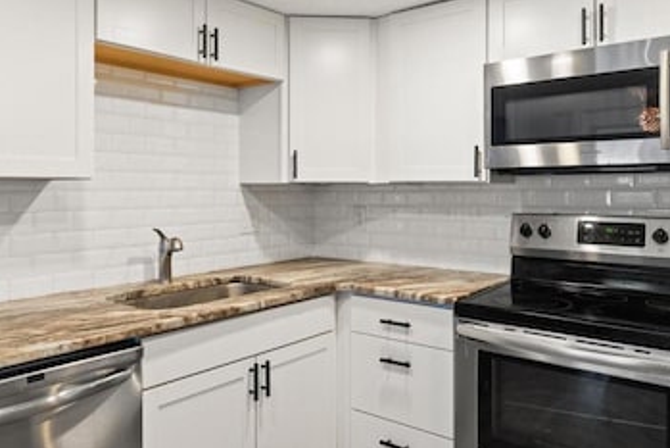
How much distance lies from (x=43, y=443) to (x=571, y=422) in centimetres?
164

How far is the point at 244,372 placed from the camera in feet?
7.06

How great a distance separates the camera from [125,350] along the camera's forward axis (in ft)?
5.63

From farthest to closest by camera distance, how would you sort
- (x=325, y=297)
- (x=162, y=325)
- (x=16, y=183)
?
(x=325, y=297) > (x=16, y=183) > (x=162, y=325)

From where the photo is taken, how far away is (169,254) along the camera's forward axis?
260 cm

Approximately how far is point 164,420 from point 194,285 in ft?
2.77

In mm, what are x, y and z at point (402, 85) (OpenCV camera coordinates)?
(332, -702, 2861)

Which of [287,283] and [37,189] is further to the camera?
[287,283]

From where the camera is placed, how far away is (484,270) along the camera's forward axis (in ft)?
9.63

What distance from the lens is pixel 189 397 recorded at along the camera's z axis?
1946mm

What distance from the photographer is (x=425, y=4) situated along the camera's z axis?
109 inches

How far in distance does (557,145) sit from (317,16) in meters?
1.39

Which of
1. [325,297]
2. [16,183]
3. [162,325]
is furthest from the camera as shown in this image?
[325,297]

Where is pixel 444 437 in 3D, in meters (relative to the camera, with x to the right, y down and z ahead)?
(0.42, 0.84, 2.33)

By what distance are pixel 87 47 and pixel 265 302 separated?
1.15 metres

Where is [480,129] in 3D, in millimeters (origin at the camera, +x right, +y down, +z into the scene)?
(657, -433, 2612)

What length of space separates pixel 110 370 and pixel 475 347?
128cm

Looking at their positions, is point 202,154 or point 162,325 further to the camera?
point 202,154

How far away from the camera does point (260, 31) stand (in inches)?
108

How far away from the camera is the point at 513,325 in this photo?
2073 millimetres

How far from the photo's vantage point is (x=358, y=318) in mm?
2547

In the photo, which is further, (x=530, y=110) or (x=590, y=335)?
(x=530, y=110)

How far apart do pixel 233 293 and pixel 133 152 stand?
2.69ft
